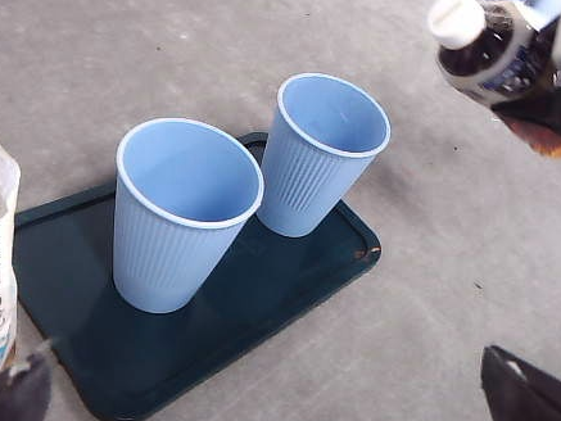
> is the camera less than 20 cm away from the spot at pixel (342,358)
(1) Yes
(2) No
(2)
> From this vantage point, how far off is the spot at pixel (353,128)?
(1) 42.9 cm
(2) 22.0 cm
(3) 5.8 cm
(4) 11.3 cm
(1)
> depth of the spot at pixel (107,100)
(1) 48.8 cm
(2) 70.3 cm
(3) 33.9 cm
(1)
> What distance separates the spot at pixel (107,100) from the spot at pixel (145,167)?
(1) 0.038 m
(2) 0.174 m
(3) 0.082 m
(2)
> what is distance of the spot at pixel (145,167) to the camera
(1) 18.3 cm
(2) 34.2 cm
(2)
